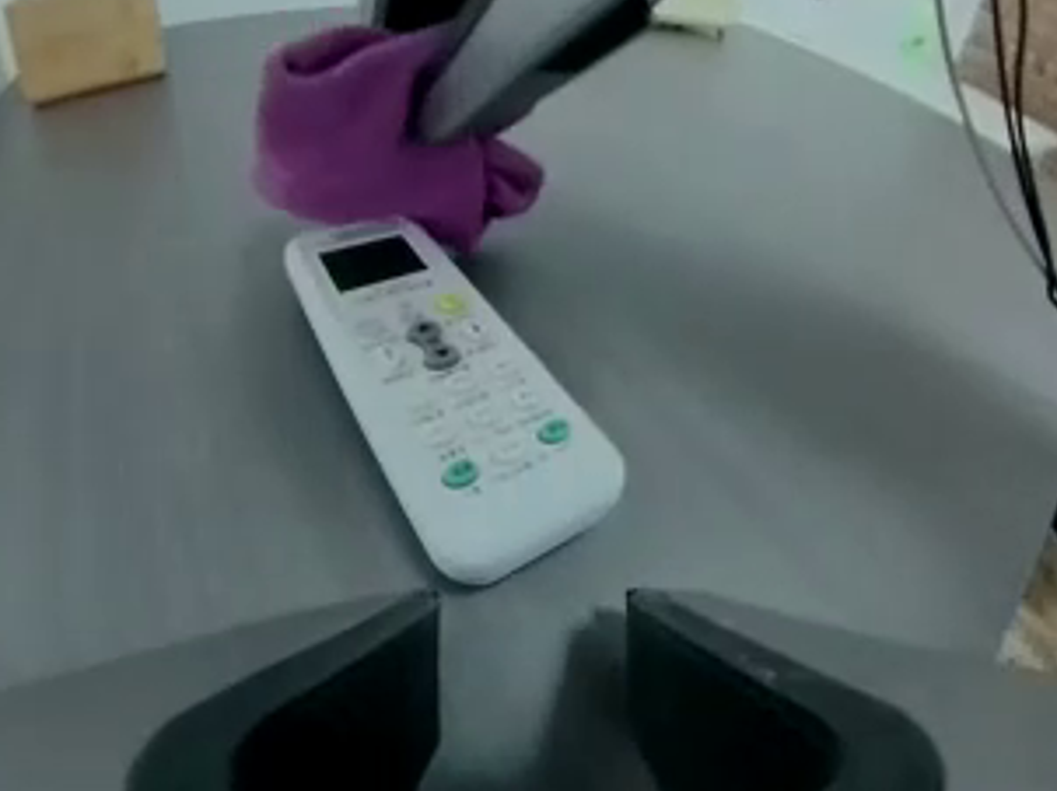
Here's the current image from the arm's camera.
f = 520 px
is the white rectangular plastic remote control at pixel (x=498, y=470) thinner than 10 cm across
yes

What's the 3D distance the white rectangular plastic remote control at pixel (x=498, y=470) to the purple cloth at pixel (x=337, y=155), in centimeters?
10

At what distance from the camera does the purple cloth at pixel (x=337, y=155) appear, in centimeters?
14

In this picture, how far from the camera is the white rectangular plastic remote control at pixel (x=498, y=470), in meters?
0.11

